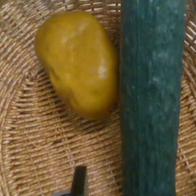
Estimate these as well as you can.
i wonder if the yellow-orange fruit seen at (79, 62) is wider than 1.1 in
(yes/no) yes
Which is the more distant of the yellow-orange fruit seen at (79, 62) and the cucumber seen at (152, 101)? Of the yellow-orange fruit seen at (79, 62) and the cucumber seen at (152, 101), the more remote from the camera is the yellow-orange fruit.
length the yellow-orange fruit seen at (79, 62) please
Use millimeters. Lengthwise, the yellow-orange fruit seen at (79, 62) comes in at around 85 mm.
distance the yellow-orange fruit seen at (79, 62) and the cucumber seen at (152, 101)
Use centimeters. The real-world distance between the yellow-orange fruit seen at (79, 62) and the cucumber seen at (152, 101) is approximately 6.3 cm.
